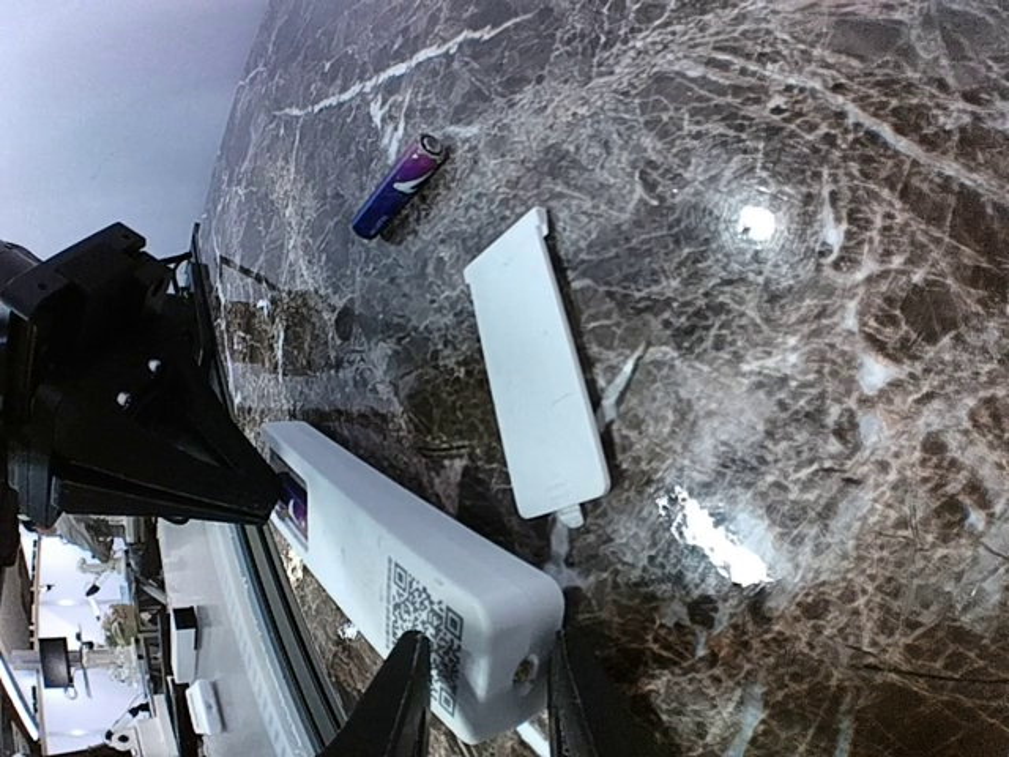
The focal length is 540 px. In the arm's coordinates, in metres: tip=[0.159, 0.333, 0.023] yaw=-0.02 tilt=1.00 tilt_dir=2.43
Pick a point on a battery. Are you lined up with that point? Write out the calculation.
Battery: pixel (421, 158)
Where the gripper would land if it went straight down: (491, 654)
Offset right in the image: about -0.038 m
Offset up in the image: about 0.118 m
Image right, in the arm's axes = (cos(yaw), sin(yaw)) = (cos(-0.02), sin(-0.02)) = (1.000, -0.020)
Image up, in the arm's axes = (-sin(yaw), cos(yaw)) = (0.020, 1.000)
Move = offset right * image right + offset up * image up = -0.038 * (1.000, -0.020) + 0.118 * (0.020, 1.000) = (-0.036, 0.119) m
New position = tip + move = (0.159, 0.333) + (-0.036, 0.119) = (0.123, 0.452) m
Distance to move = sqrt((-0.036)^2 + 0.119^2) = 0.124 m
Lined up (within 0.02 m)? 0.124 >= 0.02, so no
